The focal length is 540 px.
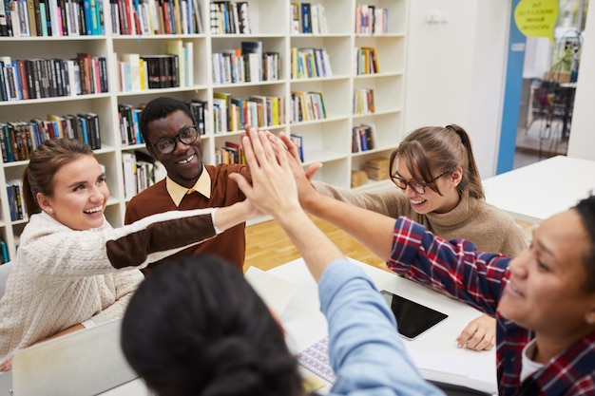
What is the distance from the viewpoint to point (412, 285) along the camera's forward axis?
1.85m

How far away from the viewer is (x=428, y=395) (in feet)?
2.45

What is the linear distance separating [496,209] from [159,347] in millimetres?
1655

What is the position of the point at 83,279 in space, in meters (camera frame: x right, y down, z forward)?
(-0.62, 0.24, 1.55)

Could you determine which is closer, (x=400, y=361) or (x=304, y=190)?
(x=400, y=361)

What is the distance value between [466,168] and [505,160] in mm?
3878

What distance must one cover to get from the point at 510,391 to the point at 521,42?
4861 millimetres

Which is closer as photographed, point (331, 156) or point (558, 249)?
point (558, 249)

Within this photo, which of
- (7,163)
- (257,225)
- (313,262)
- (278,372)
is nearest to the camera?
(278,372)

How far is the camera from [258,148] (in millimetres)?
1247

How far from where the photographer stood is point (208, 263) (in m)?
0.69

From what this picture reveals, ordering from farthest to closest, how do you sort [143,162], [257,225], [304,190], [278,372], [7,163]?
[257,225], [143,162], [7,163], [304,190], [278,372]

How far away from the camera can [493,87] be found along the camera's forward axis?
530 cm

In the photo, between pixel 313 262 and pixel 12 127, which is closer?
pixel 313 262

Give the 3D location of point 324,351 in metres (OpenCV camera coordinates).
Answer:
(0.07, 0.41, 1.42)

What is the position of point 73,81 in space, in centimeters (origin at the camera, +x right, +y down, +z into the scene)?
(-146, -76, 350)

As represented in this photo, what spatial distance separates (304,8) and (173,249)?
363cm

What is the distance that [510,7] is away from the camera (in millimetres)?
5062

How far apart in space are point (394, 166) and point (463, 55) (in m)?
3.14

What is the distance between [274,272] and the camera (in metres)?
1.99

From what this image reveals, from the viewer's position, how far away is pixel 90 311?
1.61 meters

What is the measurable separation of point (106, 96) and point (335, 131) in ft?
7.59

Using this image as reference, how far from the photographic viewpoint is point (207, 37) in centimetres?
398
